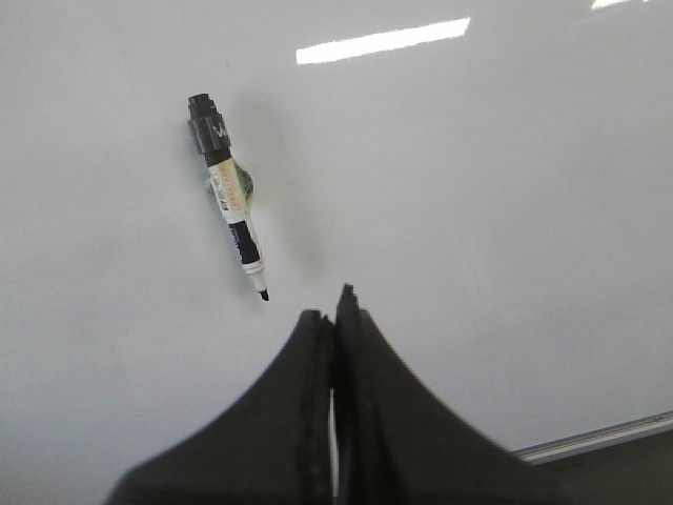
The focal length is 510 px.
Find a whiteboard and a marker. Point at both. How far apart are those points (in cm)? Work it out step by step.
Whiteboard: pixel (477, 176), depth ~ 36.7 cm
Marker: pixel (206, 123), depth ~ 31.2 cm
Difference across the image ~ 18.1 cm
Depth difference = 36.7 - 31.2 = 5.5 cm
Distance = sqrt(difference across the image**2 + depth difference**2) = sqrt(18.1**2 + 5.5**2) = 18.9 cm
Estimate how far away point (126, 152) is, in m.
0.334
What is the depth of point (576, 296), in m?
0.402
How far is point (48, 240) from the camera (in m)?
0.341
